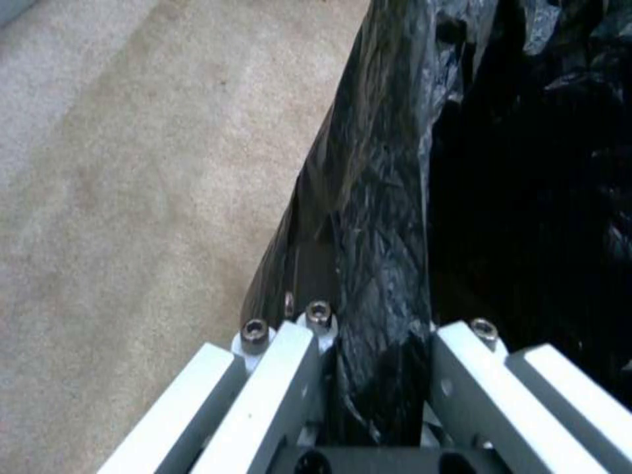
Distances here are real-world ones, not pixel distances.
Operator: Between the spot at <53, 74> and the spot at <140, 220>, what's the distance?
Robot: 22.4 centimetres
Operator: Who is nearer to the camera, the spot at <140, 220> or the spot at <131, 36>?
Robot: The spot at <140, 220>
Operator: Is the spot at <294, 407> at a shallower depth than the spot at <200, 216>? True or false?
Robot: True
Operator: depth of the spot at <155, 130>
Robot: 53.2 centimetres
